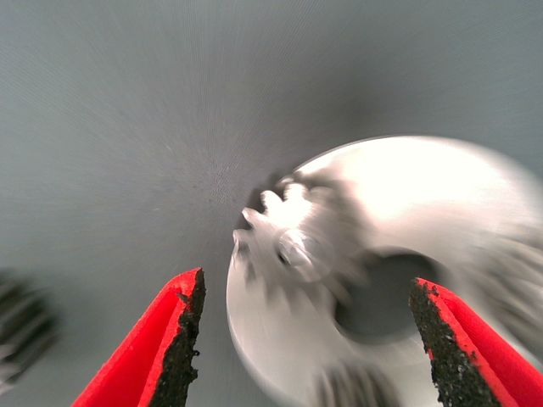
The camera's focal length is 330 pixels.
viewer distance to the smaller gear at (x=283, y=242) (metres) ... 0.141
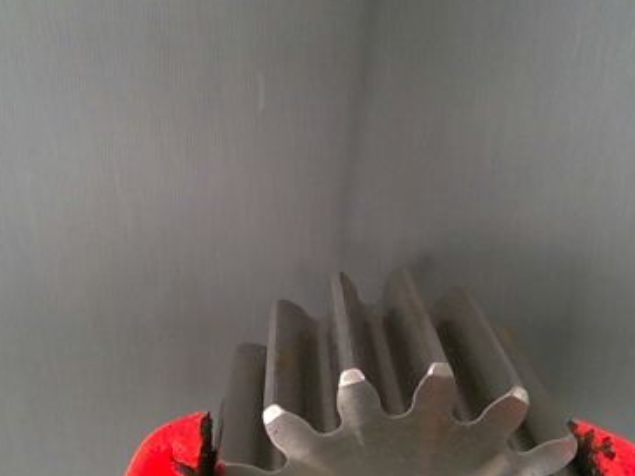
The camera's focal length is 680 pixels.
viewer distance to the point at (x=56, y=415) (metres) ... 0.146
